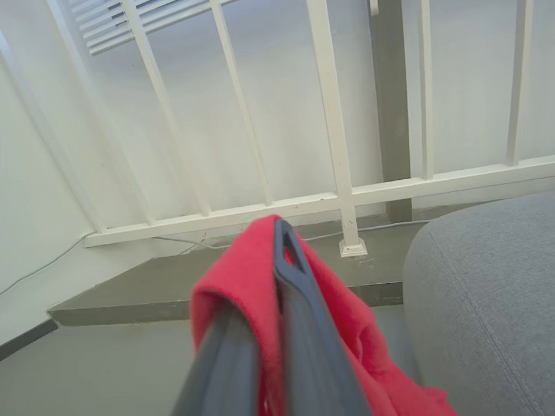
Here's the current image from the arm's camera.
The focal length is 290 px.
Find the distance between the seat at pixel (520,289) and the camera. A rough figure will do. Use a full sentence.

In camera coordinates, the seat at pixel (520,289) has a depth of 0.29 meters.

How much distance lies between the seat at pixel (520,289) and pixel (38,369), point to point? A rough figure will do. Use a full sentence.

As the crow flies, the seat at pixel (520,289) to pixel (38,369) is 1.13 meters.

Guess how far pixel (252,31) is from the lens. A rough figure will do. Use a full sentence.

The camera sees pixel (252,31) at a depth of 0.81 meters.

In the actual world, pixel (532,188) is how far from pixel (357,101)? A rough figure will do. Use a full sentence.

The distance of pixel (532,188) from pixel (357,101) is about 0.55 meters.

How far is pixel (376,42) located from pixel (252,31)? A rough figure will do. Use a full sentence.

The vector from pixel (376,42) to pixel (252,31) has a length of 0.34 meters.

